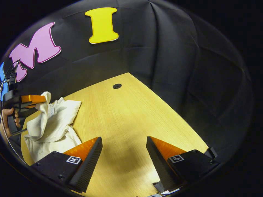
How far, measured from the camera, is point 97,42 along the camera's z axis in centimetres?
36.5

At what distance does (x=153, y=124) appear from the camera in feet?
0.965

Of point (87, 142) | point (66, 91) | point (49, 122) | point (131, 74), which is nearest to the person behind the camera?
point (87, 142)

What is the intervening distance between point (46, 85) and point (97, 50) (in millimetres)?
409

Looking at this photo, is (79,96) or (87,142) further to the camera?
(79,96)

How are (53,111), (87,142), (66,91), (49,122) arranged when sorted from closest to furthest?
(87,142) < (49,122) < (53,111) < (66,91)

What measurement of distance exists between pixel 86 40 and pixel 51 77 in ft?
1.044

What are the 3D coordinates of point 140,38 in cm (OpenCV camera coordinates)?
(7.9, -46.1, 46.4)

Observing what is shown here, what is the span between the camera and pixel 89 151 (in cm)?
8.5

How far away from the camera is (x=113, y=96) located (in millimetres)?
450

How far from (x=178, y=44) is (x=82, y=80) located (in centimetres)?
71.4

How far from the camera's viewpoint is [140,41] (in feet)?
1.571

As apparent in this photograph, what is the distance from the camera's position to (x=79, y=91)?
21.06 inches

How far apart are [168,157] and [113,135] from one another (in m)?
0.244

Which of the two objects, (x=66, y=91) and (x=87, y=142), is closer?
(x=87, y=142)

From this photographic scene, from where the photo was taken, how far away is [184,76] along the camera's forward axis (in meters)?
0.544

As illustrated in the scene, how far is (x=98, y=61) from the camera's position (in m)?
0.467

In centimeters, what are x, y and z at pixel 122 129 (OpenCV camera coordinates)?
(-3.1, 12.5, 29.3)

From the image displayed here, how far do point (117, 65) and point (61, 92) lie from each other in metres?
0.443

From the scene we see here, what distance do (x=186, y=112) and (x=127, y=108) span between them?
576 mm

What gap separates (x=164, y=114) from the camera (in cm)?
32.5

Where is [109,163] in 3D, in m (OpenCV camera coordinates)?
(-0.058, 0.224, 0.192)

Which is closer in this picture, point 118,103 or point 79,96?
point 118,103
